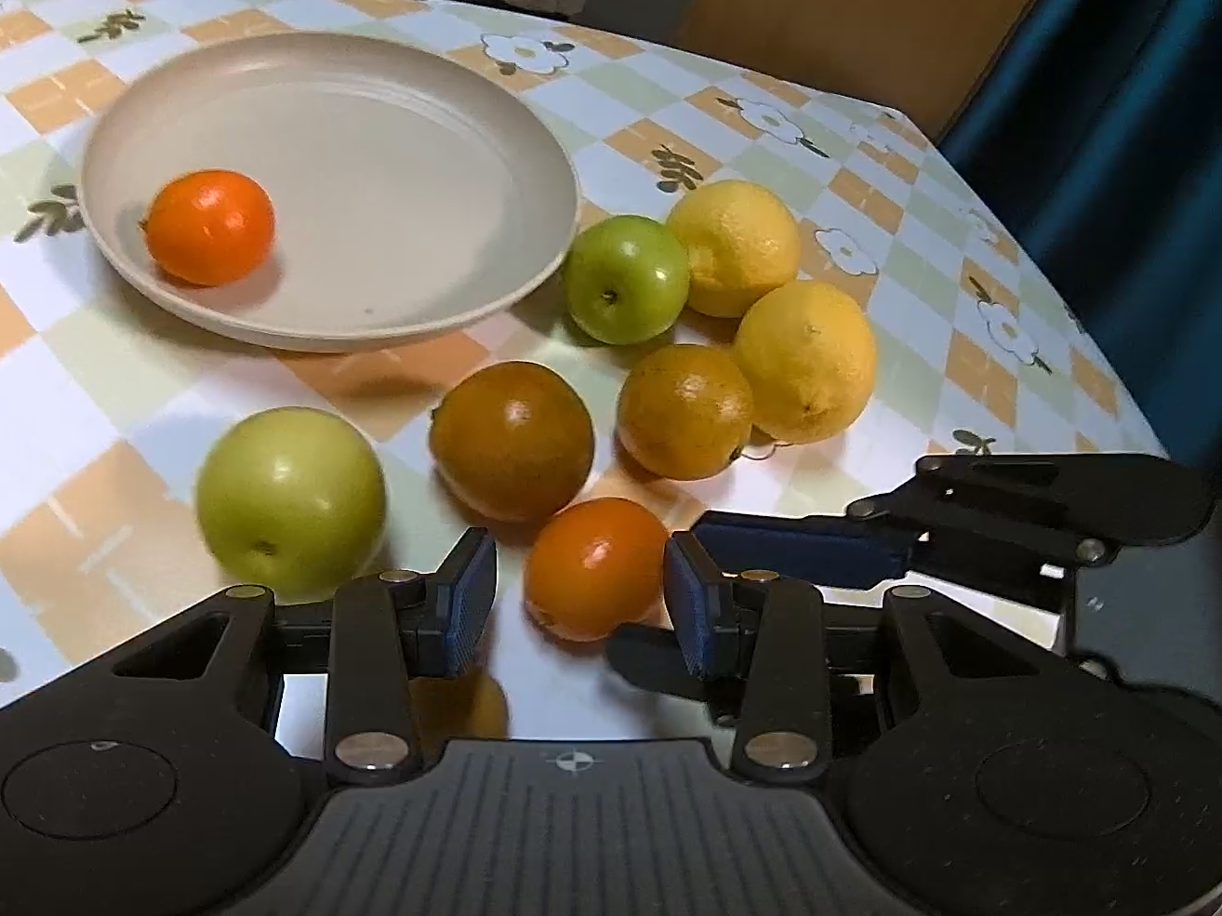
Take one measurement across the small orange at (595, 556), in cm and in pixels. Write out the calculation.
Actual size ~ 3.7 cm
Endpoints: (584, 643), (603, 497)
Apparent size = sqrt((603 - 584)**2 + (643 - 497)**2) = 147 px
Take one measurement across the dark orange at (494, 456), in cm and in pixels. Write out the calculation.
Actual size ~ 4.3 cm
Endpoints: (448, 490), (578, 396)
Apparent size = sqrt((578 - 448)**2 + (490 - 396)**2) = 160 px
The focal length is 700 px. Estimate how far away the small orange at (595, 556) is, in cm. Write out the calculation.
Distance = focal length * actual size / apparent size = 700 * 3.7 / 147 = 17.6 cm
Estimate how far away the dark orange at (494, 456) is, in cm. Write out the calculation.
Distance = focal length * actual size / apparent size = 700 * 4.3 / 160 = 18.8 cm
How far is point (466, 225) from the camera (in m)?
0.269
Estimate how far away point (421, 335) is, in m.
0.202
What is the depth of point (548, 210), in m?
0.272
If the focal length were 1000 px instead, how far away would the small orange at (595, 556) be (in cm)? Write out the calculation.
Distance = focal length * actual size / apparent size = 1000 * 3.7 / 147 = 25.2 cm
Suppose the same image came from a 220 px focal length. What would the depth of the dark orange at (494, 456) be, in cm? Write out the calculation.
Distance = focal length * actual size / apparent size = 220 * 4.3 / 160 = 5.9 cm
